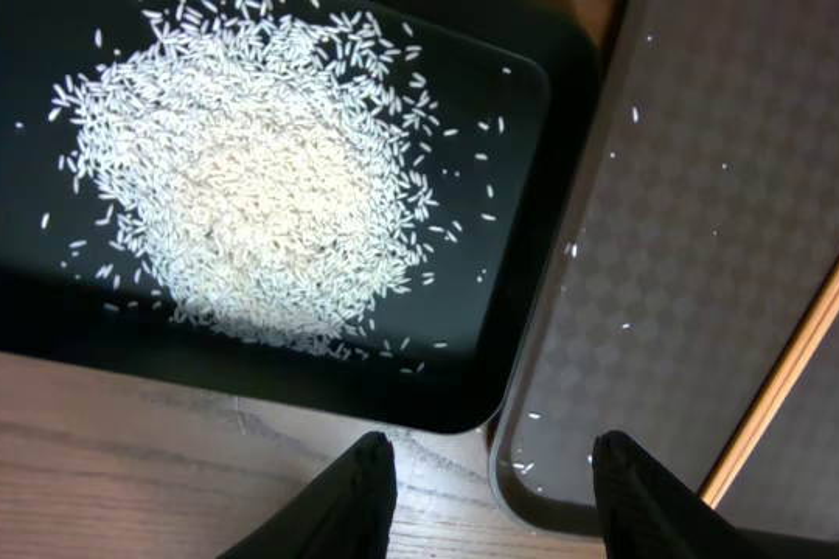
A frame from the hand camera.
> What's the planar correction from the current tool axis to the tray at (x=771, y=100)?
right 14.8 centimeters / up 4.2 centimeters
> In the direction the gripper is pointing, how far off is the tray at (x=771, y=100)?
20.7 centimeters
